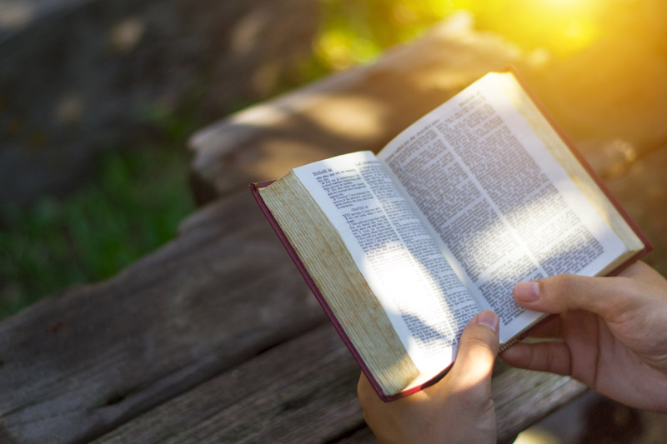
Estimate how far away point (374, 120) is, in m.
0.869
